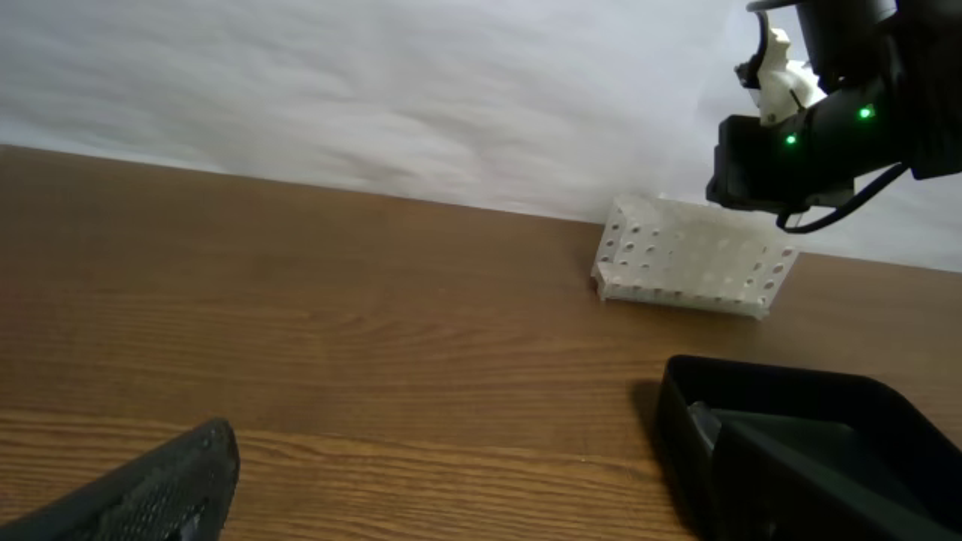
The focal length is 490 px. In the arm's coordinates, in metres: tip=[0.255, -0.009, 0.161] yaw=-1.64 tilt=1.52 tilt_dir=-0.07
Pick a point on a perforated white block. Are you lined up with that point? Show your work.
Perforated white block: pixel (689, 256)
Going straight down, the gripper lands: below the picture
Gap right in the picture ≈ 0.216 m
Gap up in the picture ≈ 0.357 m
Picture right, in the arm's axes = (cos(yaw), sin(yaw)) = (cos(-1.64), sin(-1.64)) = (-0.069, -0.998)
Picture up, in the arm's axes = (-sin(yaw), cos(yaw)) = (0.998, -0.069)
Move = gap right * picture right + gap up * picture up = 0.216 * (-0.069, -0.998) + 0.357 * (0.998, -0.069) = (0.341, -0.240) m
Goal = tip + move = (0.255, -0.009) + (0.341, -0.240) = (0.596, -0.249) m
Distance to move = sqrt(0.341^2 + (-0.240)^2) = 0.417 m
Lined up (within 0.02 m)? 0.417 >= 0.02, so no
